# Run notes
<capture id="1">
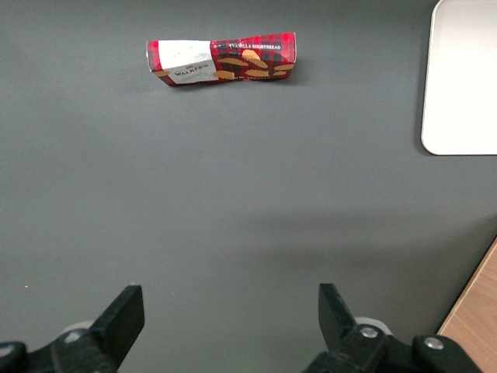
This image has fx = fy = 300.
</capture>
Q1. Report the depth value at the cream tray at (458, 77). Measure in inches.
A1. 20.6 inches.

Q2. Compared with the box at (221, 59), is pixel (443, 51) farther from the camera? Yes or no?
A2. Yes.

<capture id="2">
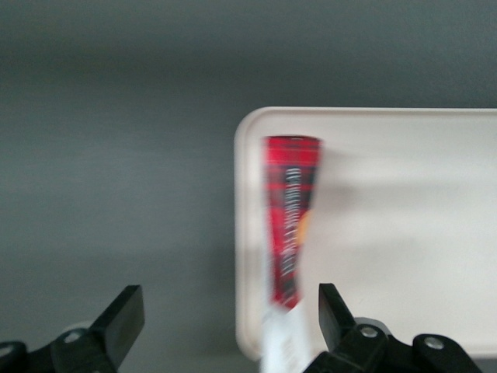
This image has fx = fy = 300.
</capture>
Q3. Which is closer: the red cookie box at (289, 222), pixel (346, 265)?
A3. The red cookie box at (289, 222).

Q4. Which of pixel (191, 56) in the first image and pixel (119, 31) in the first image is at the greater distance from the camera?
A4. Pixel (119, 31) in the first image.

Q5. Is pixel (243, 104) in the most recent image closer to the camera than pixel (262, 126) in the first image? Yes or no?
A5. Yes.

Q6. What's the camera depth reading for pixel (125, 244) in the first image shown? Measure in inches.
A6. 22.6 inches.

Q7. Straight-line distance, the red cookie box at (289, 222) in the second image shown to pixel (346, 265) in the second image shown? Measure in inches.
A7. 6.0 inches.

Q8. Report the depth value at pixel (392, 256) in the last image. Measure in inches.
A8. 12.7 inches.

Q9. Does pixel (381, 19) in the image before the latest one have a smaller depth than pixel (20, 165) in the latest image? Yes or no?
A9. No.

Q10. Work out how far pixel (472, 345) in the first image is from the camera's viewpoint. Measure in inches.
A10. 20.6 inches.

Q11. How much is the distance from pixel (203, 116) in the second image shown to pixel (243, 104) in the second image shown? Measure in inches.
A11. 1.6 inches.

